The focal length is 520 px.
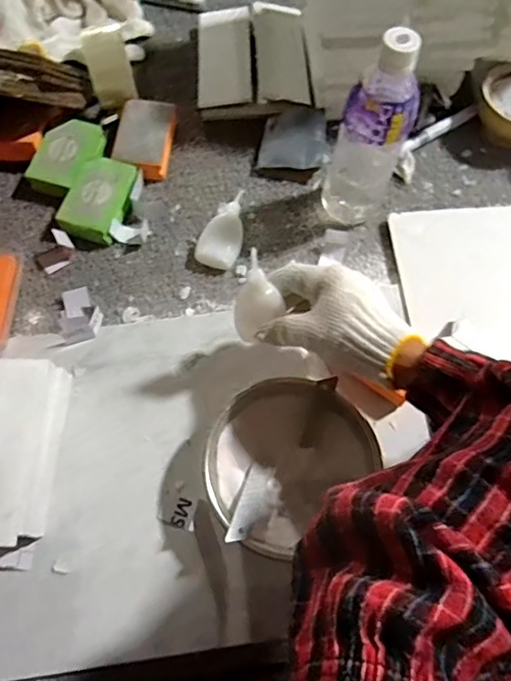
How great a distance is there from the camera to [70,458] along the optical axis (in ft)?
1.551

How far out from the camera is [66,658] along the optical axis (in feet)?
1.405

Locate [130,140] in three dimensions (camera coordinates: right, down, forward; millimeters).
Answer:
(-146, -233, 601)

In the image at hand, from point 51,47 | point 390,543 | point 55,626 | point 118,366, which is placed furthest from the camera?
point 51,47

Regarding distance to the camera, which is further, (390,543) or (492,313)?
(492,313)

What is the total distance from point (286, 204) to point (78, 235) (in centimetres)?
23.9

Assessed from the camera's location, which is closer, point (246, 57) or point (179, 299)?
point (179, 299)

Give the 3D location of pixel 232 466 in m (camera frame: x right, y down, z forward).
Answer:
(-0.020, 0.111, 0.455)

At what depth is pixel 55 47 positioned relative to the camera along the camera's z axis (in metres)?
0.633

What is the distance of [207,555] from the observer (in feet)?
1.490

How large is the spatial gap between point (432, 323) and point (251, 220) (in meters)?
0.230

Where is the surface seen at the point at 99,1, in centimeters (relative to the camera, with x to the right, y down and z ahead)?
(-20.9, -45.3, 68.9)

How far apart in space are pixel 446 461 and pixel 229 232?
38.0 centimetres

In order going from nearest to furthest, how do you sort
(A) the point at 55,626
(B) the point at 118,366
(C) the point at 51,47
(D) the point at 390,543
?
(D) the point at 390,543, (A) the point at 55,626, (B) the point at 118,366, (C) the point at 51,47

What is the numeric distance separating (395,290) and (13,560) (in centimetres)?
44.9

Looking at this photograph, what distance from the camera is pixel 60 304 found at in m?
0.549

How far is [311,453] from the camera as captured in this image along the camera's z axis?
461 mm

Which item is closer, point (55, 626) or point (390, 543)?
point (390, 543)

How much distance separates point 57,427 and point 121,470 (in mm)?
70

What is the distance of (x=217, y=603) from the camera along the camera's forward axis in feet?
1.460

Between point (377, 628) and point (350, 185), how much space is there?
0.471m

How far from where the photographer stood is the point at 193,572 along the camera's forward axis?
0.449 m

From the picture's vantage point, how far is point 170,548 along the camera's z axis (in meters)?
0.453
